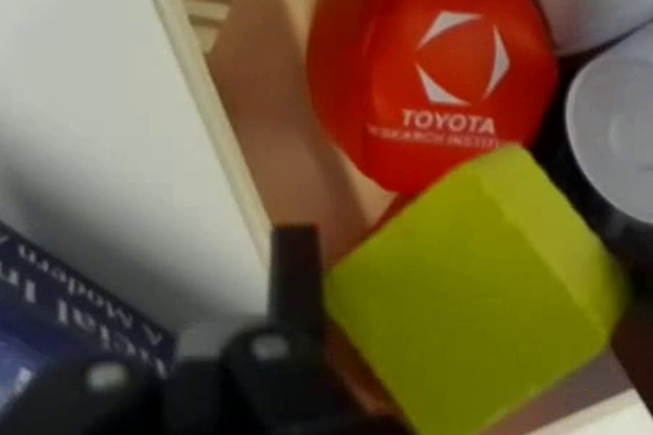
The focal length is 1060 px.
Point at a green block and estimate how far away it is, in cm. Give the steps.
Location: (479, 296)
Edge pixels: (376, 372), (581, 221)
Apparent span = √((581 - 376)² + (372 - 221)²) = 255 px
Real span ≈ 3.9 cm
Depth = focal length × real span / apparent span = 1060 × 3.9 / 255 = 16.2 cm
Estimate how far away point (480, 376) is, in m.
0.155
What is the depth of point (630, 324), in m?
0.158
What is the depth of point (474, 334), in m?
0.155
